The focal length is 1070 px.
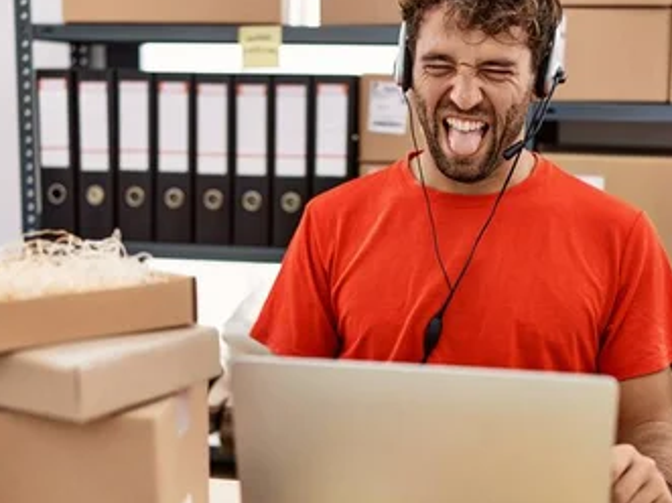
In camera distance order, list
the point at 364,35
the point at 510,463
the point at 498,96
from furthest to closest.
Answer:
1. the point at 364,35
2. the point at 498,96
3. the point at 510,463

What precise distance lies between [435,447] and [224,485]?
0.39 meters

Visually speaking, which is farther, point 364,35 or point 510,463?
point 364,35

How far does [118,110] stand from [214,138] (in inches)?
8.0

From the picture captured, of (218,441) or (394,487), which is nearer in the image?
(394,487)

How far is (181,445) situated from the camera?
40.8 inches

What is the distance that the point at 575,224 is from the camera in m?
1.56

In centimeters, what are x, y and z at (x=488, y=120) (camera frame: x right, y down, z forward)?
(21, -18, 152)

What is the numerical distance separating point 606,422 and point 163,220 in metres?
1.44

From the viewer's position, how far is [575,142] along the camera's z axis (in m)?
2.54

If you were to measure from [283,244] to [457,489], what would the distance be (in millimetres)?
1267

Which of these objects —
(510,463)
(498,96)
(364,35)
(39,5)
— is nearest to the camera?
(510,463)

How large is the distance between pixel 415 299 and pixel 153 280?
58 cm

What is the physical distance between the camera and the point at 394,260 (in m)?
1.59

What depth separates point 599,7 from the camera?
2.06m

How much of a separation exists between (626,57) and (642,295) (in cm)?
69

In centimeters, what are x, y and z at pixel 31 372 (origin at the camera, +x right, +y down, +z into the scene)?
(-27, 11, 93)

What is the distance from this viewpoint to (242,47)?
2.14m

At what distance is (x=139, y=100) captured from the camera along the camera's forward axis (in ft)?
7.06

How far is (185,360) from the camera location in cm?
104

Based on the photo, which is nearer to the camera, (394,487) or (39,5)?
(394,487)

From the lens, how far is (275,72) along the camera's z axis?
227 centimetres

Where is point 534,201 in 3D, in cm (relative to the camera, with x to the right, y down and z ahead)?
(29, -7, 157)
